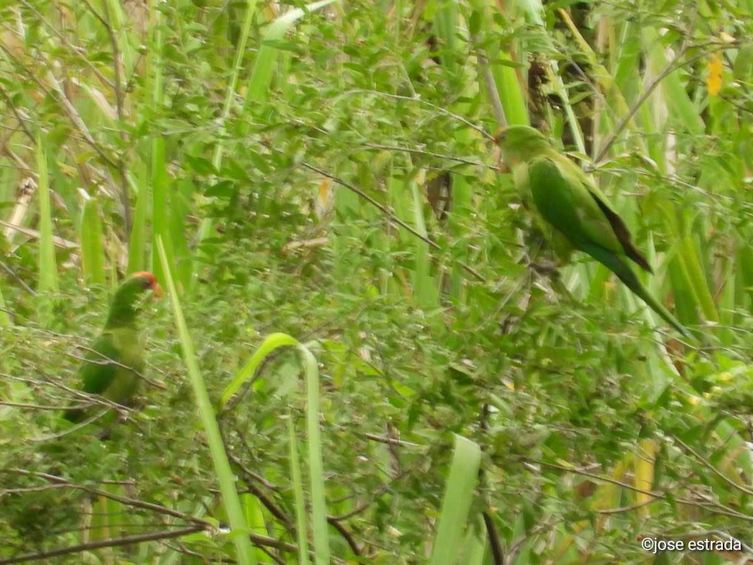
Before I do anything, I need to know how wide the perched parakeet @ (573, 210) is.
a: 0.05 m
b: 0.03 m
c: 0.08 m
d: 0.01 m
c: 0.08 m

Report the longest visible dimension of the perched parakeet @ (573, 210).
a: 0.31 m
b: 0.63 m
a: 0.31 m

